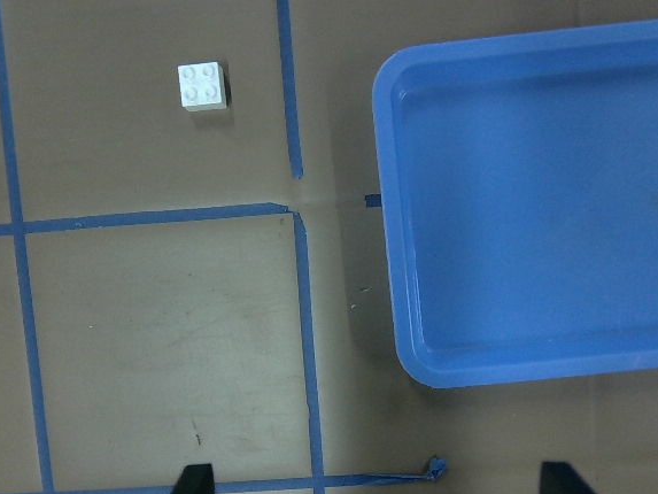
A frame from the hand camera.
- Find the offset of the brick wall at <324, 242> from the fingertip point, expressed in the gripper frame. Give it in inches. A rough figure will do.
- I don't see a brick wall.
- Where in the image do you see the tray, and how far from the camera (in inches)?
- <391, 231>, 16in
